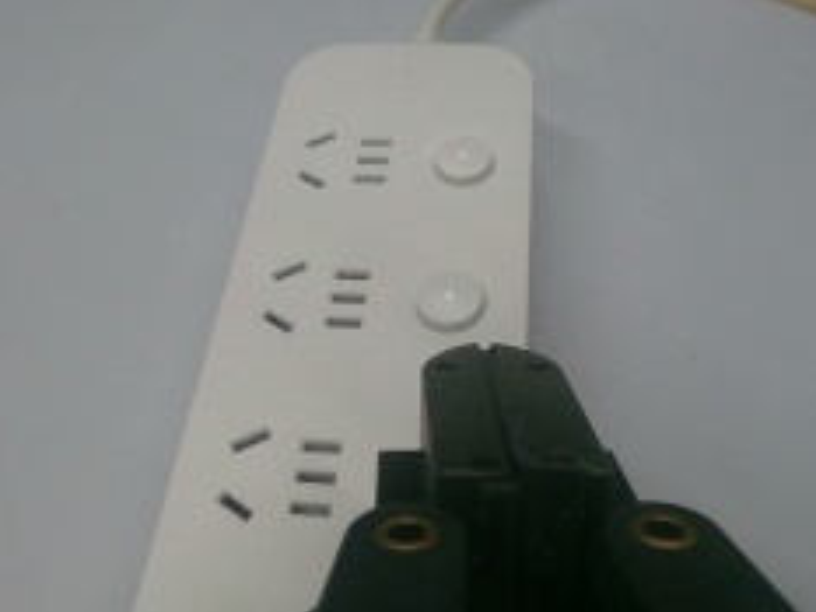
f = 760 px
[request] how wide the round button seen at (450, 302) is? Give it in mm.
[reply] 14 mm
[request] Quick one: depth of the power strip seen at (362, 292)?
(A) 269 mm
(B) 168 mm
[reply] B
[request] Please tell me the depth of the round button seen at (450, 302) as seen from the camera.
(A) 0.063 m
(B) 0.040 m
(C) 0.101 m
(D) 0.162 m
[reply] D
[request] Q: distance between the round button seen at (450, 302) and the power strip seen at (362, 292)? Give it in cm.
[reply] 2.0 cm
